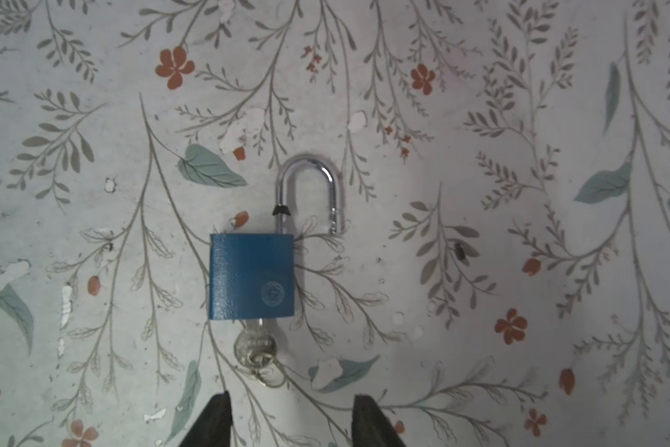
### If this photo were flipped horizontally, which side would the floral table cover at column 4, row 203 be on, left or right?
right

### If the image is read out row by row starting from the top, is the blue padlock at column 252, row 278 reached before the key at column 255, row 348?
yes

### Would the floral table cover at column 4, row 203 be cut away before the middle if you cropped the photo bit by bit from its left side?
yes

